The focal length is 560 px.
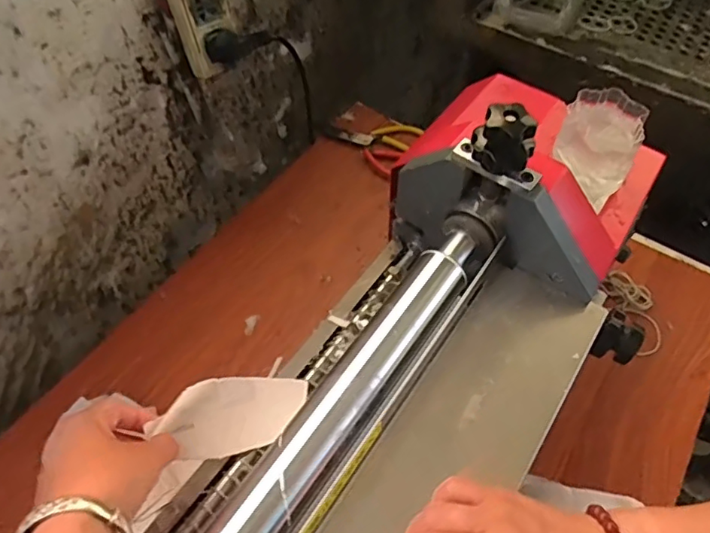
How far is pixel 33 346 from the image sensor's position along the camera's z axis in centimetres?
72.0

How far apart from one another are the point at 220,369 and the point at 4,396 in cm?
29.1

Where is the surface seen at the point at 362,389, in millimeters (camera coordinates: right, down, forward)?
(6, 84, 383)

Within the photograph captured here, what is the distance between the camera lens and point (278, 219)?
759mm

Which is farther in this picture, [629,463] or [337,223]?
[337,223]

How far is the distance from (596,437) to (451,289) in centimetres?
28.9

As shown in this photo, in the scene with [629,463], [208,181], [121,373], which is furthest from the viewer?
[208,181]

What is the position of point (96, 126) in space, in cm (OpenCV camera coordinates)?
(-28.5, -15.5, 64.3)

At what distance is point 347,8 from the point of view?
3.108 ft

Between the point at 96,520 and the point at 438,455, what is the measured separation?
0.215m

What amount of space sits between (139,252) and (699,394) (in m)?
0.735

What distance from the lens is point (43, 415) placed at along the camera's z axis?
60.0 centimetres

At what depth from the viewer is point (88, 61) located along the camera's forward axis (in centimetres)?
59.8

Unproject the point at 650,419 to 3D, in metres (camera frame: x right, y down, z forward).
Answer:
(0.323, 0.168, 0.586)

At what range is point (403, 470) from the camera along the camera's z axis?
1.292ft

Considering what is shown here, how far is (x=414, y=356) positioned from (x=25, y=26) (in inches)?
18.06

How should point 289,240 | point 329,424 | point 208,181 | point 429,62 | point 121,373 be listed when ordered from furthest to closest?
point 429,62, point 208,181, point 289,240, point 121,373, point 329,424

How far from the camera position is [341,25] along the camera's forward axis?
3.110 feet

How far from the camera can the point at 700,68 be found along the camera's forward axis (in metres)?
0.790

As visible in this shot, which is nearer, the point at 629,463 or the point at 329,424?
the point at 329,424

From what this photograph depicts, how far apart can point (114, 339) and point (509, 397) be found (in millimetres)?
462

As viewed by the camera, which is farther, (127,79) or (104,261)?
(104,261)

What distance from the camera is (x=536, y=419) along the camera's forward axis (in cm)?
40.9
